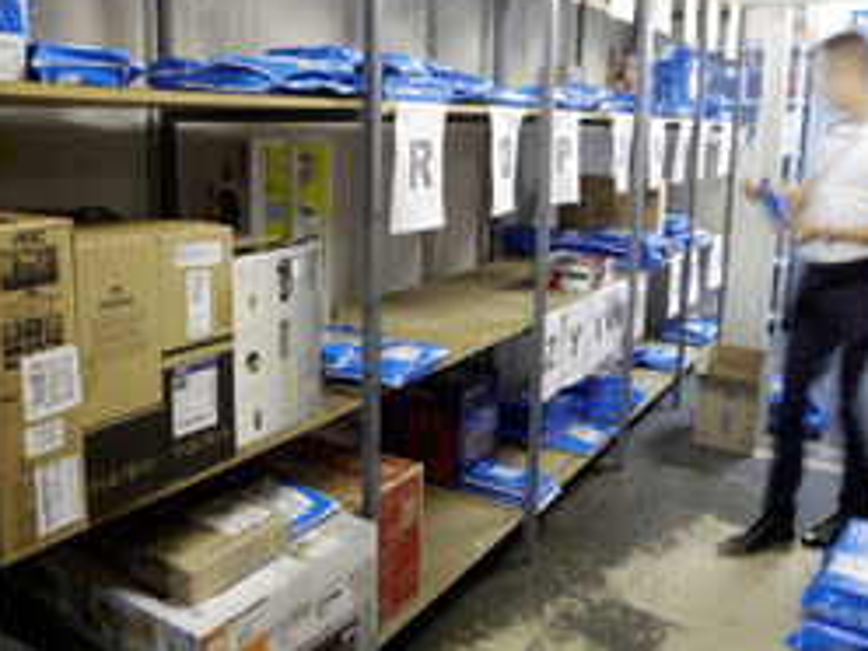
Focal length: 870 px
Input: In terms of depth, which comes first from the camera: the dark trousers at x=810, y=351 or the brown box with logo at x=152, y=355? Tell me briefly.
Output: The brown box with logo, it seems.
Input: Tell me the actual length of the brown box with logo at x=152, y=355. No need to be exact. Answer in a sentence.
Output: I'd put the brown box with logo at x=152, y=355 at 0.5 metres.
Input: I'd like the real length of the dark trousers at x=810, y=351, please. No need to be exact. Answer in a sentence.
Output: It's about 0.8 metres long.
